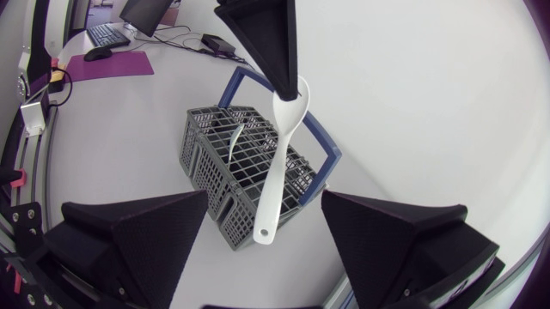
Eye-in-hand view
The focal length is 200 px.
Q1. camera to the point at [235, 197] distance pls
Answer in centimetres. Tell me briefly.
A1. The distance between the lens and the point at [235, 197] is 23.7 cm.

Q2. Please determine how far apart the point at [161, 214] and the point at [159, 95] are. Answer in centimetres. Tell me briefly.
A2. A string stretched from the point at [161, 214] to the point at [159, 95] would measure 52.9 cm.

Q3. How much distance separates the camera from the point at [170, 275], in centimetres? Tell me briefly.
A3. The depth of the point at [170, 275] is 6.2 cm.

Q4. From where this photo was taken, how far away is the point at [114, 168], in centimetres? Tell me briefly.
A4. Along the camera's viewing axis, the point at [114, 168] is 27.3 cm out.

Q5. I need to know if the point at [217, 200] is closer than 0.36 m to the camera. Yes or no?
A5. yes

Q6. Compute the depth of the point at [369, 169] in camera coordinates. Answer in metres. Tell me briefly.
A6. The point at [369, 169] appears at a camera distance of 0.685 m.

